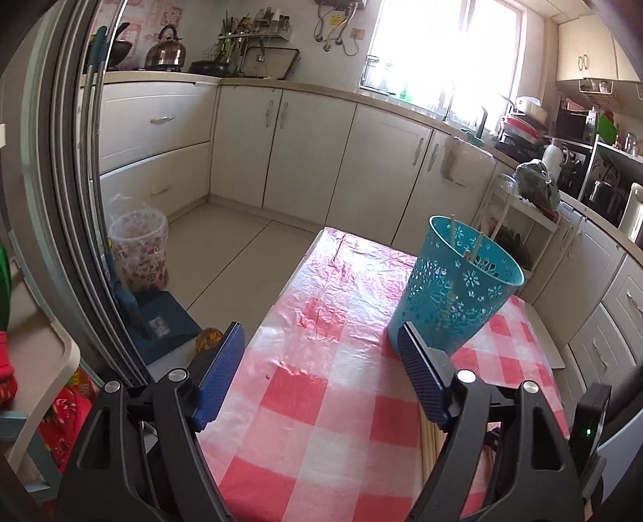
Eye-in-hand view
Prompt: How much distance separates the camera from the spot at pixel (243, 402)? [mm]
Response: 194 millimetres

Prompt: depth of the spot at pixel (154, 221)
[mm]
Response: 728 millimetres

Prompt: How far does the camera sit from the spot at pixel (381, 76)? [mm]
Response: 1307 millimetres

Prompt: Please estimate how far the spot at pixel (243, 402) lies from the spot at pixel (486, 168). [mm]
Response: 1167 millimetres

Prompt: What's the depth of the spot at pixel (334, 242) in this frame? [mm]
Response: 472 millimetres

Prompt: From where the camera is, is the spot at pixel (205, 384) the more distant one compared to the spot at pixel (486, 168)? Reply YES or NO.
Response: NO

